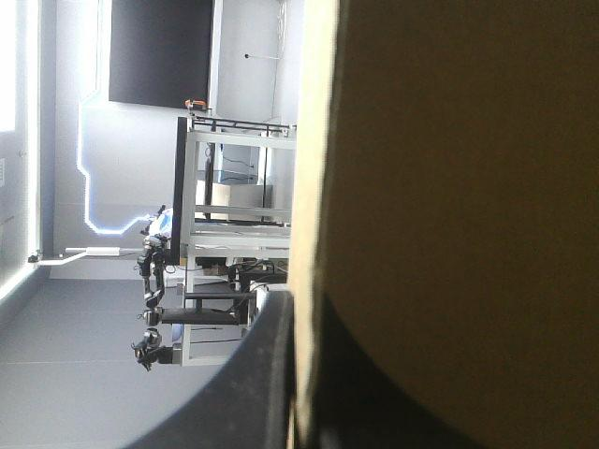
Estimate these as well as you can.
**Distance of the board at 448,188 from the lens (feet)?**
~0.3 feet.

**Distance, the board at 448,188 to the spot at 174,257 (feet)?**
~8.3 feet.

**Give the depth of the spot at 50,413 relative to the camera. Report lengths in feet.**
~9.6 feet.

**Camera distance of the spot at 158,265 (feet)?**
~8.5 feet.

**What's the range from the camera to the spot at 71,170 (feet)?**
~15.3 feet.

**For this image, is the camera closer to the spot at 345,431 or not, when compared with the spot at 96,65? Yes or no?**
Yes.

